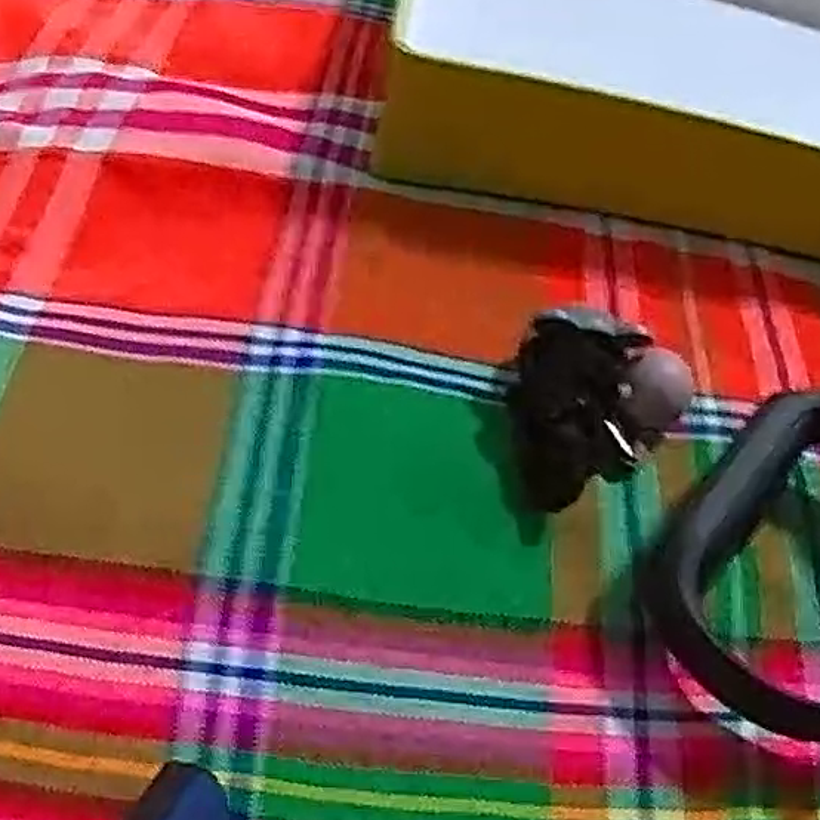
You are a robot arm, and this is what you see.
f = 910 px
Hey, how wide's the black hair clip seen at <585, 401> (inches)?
Approx. 1.2 inches
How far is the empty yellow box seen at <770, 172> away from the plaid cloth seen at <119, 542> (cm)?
Approx. 15.3 centimeters
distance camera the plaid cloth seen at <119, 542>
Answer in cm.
Approx. 13.5 centimeters
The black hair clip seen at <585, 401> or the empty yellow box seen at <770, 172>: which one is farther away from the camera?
The empty yellow box
